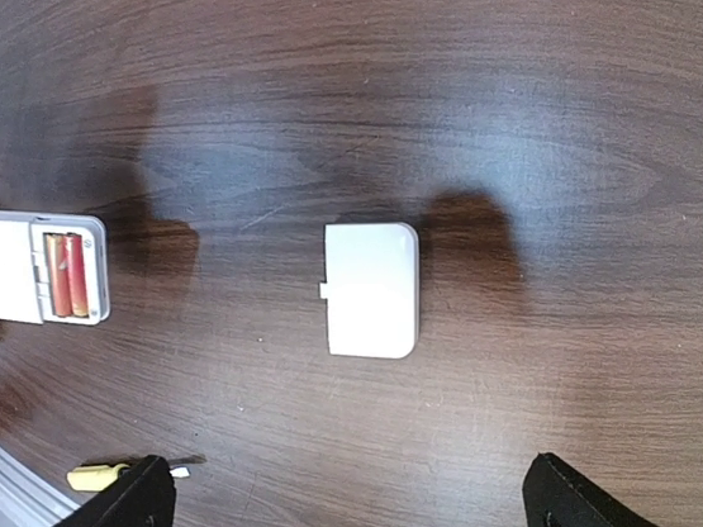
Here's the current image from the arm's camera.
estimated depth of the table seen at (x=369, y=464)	192mm
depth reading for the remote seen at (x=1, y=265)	158mm
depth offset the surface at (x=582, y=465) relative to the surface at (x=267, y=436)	-46mm
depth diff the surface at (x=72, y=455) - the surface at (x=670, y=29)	145mm
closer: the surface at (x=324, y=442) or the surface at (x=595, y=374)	The surface at (x=595, y=374)
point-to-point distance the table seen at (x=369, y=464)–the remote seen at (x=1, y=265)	203mm
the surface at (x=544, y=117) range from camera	151mm
